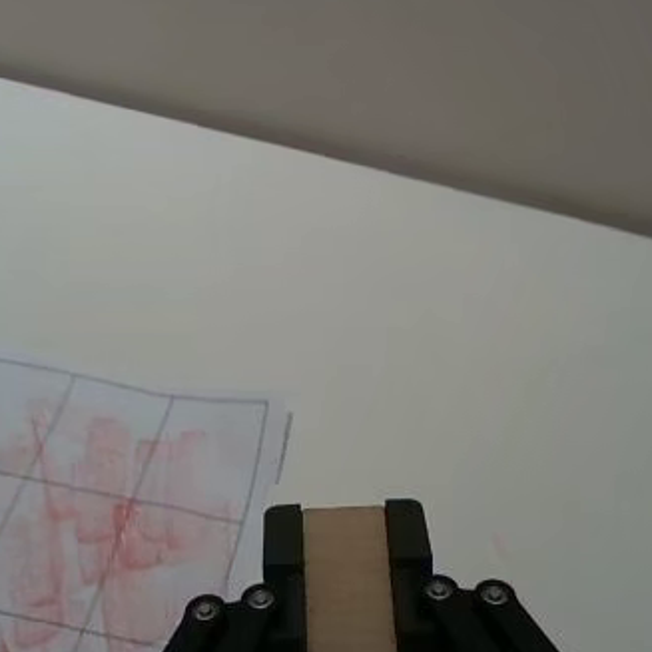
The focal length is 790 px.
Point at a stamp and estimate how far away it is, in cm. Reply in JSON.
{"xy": [347, 595], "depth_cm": 15.0}
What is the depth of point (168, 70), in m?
0.332
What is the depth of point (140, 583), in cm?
21.4
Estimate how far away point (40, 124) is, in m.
0.336
